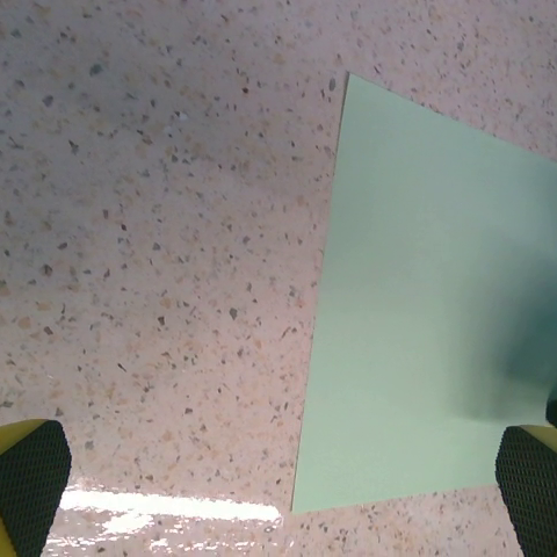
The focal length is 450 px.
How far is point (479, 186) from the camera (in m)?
0.24
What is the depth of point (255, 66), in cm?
17.5
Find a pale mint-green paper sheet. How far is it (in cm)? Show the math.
Position in the image: (442, 324)
Opposite edges: (420, 493), (467, 127)
Size in the image = sqrt((467 - 420)^2 + (493 - 127)^2) = 369 px
Actual size: about 18.9 cm
Distance = focal length * actual size / size in the image = 450 * 18.9 / 369 = 23.0 cm
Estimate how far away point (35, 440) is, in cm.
8.1
